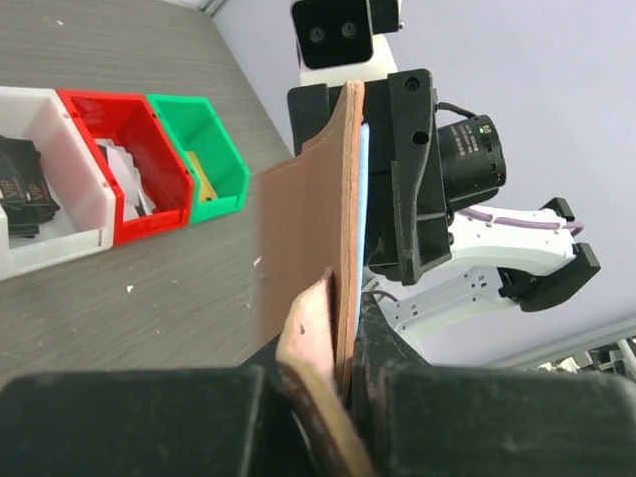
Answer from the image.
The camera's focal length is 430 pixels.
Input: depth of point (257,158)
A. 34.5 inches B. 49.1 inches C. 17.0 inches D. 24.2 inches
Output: A
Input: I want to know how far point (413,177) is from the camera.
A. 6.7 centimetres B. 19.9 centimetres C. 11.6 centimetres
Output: B
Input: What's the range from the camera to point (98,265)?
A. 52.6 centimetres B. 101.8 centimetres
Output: A
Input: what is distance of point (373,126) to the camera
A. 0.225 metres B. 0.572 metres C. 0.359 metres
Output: A
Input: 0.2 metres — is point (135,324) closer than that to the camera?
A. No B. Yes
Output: A
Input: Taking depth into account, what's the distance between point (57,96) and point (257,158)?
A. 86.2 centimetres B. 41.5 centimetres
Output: B
